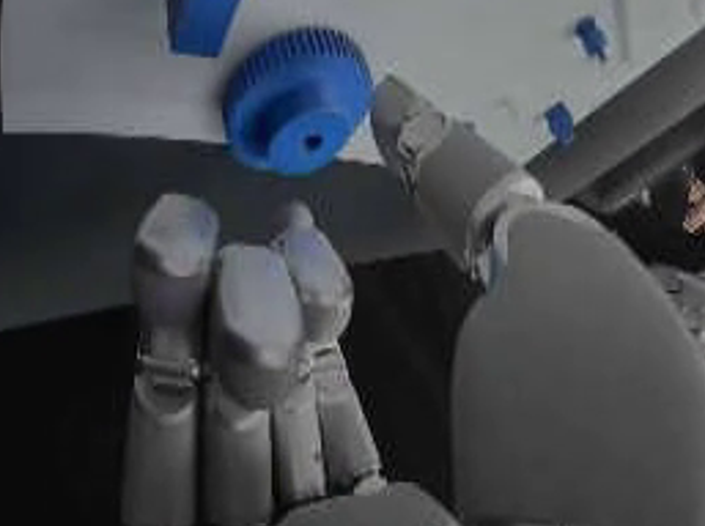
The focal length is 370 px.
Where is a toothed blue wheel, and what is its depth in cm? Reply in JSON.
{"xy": [289, 110], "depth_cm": 12.0}
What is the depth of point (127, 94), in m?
0.099
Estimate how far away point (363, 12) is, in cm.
12.0
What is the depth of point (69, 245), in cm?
14.5
